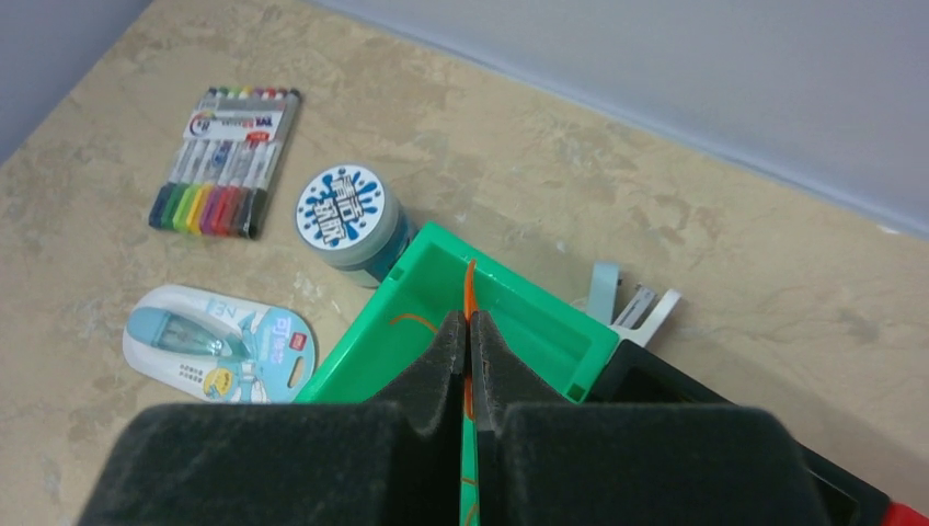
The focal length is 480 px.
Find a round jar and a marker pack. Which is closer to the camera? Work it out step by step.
Round jar: at (344, 219), depth ≈ 28.8 cm
Marker pack: at (224, 164), depth ≈ 39.8 cm
Compare the depths: 28.8 < 39.8
Answer: round jar
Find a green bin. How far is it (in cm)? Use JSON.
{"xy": [527, 301], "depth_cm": 24.4}
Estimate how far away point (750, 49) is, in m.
0.259
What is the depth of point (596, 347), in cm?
22.8
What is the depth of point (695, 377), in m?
0.288
